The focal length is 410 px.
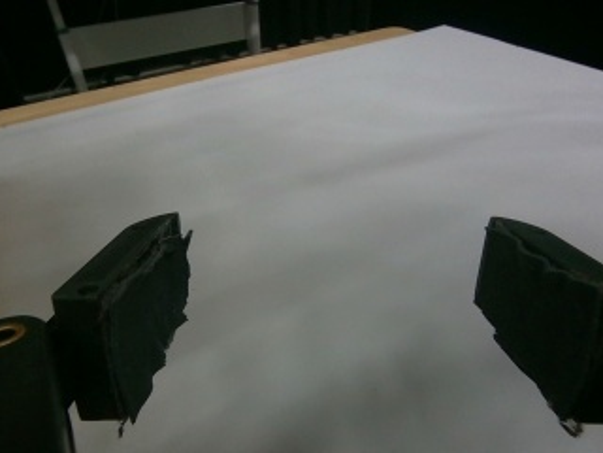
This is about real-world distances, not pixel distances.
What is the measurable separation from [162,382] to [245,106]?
29.8cm

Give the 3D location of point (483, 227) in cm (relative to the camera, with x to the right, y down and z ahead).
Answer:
(12.1, 0.1, 27.5)

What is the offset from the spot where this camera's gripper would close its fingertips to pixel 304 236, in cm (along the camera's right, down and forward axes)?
(-0.6, -0.1, 15.4)

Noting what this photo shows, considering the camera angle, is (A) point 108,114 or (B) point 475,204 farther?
(A) point 108,114

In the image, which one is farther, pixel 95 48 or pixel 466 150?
pixel 95 48

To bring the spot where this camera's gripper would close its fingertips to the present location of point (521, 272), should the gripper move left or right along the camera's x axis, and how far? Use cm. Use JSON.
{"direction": "right", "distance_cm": 3.8}

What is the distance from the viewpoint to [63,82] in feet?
5.468

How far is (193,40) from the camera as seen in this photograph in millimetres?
1682

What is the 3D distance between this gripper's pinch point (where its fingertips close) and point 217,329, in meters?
0.120

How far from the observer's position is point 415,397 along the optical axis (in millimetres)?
185

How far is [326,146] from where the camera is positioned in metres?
0.357

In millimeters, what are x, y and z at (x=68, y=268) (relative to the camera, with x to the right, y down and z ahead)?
(-141, 26, 244)

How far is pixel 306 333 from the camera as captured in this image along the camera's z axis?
21.2cm

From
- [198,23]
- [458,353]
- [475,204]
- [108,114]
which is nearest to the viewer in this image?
[458,353]

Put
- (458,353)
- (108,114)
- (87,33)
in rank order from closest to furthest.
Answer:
(458,353), (108,114), (87,33)

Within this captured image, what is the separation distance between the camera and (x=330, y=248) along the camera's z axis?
0.852 feet

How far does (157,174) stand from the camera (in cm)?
32.2

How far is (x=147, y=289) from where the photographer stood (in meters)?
0.076

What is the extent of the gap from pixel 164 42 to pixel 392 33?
127.4 centimetres

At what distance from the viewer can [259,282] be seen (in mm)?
237

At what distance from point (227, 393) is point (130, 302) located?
0.132 meters

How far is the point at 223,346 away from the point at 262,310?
1.14 inches

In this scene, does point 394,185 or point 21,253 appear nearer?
point 21,253

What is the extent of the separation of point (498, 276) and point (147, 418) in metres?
0.158

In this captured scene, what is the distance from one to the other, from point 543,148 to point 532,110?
0.076m

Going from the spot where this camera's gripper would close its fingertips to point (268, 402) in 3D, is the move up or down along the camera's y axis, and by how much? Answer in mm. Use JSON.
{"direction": "down", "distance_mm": 72}

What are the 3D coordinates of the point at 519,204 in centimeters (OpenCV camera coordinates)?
(15.6, -1.5, 29.4)
